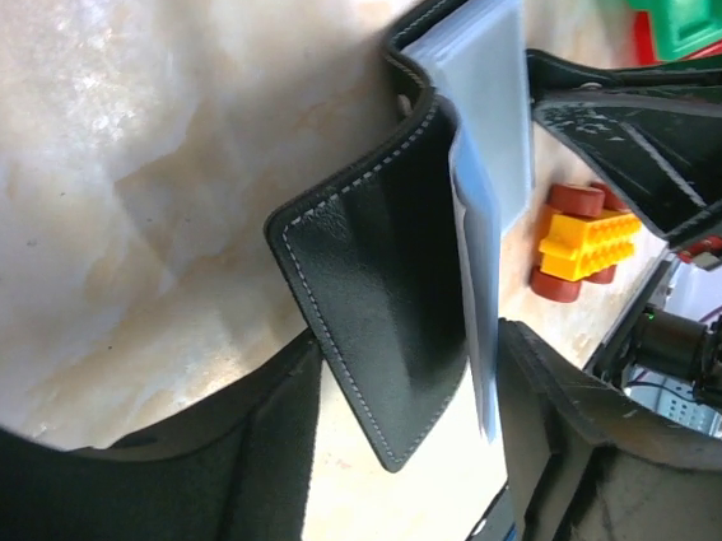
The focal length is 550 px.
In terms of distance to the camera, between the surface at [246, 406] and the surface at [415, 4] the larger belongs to the surface at [415, 4].
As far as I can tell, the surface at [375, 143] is seventeen centimetres from the camera.
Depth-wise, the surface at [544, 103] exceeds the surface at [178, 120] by nine centimetres.
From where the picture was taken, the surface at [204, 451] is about seven centimetres away.
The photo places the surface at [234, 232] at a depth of fifteen centimetres.
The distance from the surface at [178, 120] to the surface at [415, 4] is nine centimetres.
